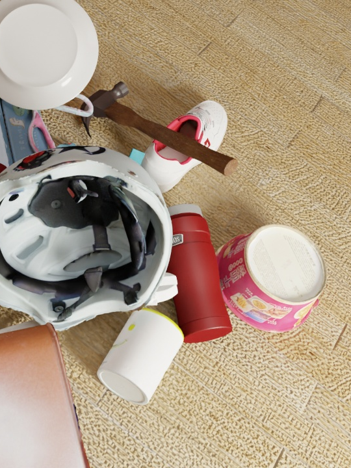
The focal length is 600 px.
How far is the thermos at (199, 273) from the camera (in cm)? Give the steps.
Edge pixels: (178, 205), (208, 341)
True size across the view ≈ 21.3 cm
Size in the image = √((208 − 178)² + (341 − 205)²) = 139 px
Distance from the camera = focal length × true size / size in the image = 600 × 21.3 / 139 = 91.9 cm
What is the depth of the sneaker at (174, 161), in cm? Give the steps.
Edge pixels: (149, 174), (224, 109)
True size across the view ≈ 17.1 cm
Size in the image = √((224 − 149)² + (174 − 109)²) = 99 px
Distance from the camera = focal length × true size / size in the image = 600 × 17.1 / 99 = 103.6 cm
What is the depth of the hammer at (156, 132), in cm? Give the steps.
Edge pixels: (90, 95), (237, 162)
True size across the view ≈ 25.6 cm
Size in the image = √((237 − 90)² + (162 − 95)²) = 162 px
Distance from the camera = focal length × true size / size in the image = 600 × 25.6 / 162 = 94.8 cm
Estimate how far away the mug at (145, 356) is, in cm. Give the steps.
Edge pixels: (165, 315), (117, 395)
True size across the view ≈ 12.9 cm
Size in the image = √((165 − 117)² + (395 − 315)²) = 93 px
Distance from the camera = focal length × true size / size in the image = 600 × 12.9 / 93 = 83.2 cm
